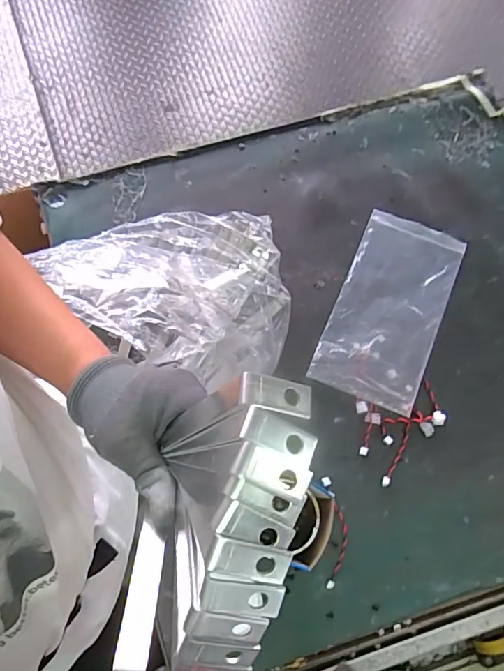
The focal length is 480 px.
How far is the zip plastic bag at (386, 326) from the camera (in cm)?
71.1
